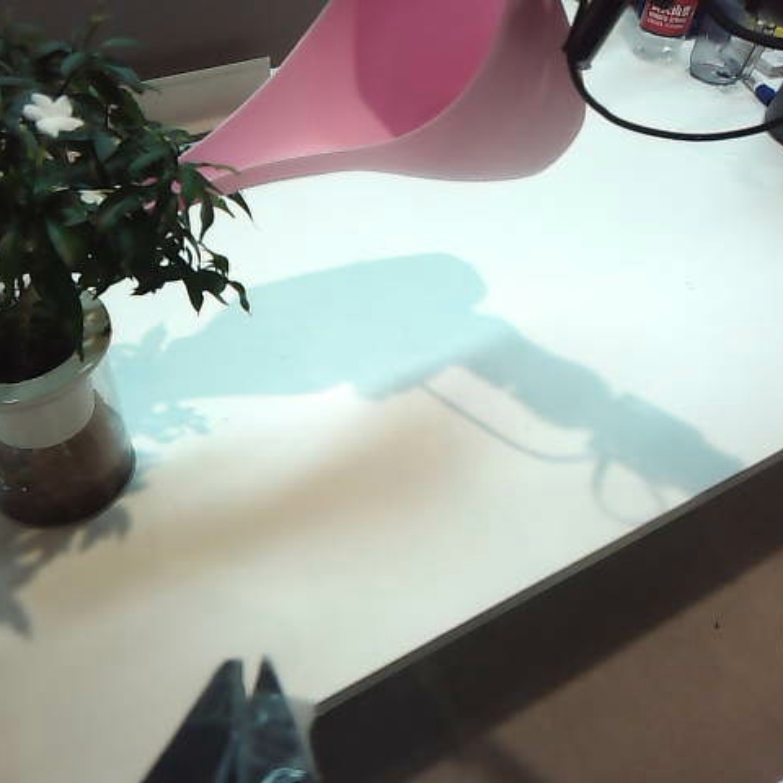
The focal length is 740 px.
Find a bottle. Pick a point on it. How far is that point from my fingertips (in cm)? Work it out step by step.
Where the fingertips would meet: at (248, 690), depth ≈ 9.5 cm
Bottle: at (663, 33), depth ≈ 101.7 cm
Forward = object depth - fingertip depth = 101.7 - 9.5 = 92.2 cm
Right of the fingertips ≈ 47.7 cm
Down from the fingertips ≈ -53.0 cm
Distance = √(forward² + right² + down²) = √(92.2² + 47.7² + (-53.0)²) = 116.6 cm
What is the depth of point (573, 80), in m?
0.434
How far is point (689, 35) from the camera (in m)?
1.032
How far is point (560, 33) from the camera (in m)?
0.414
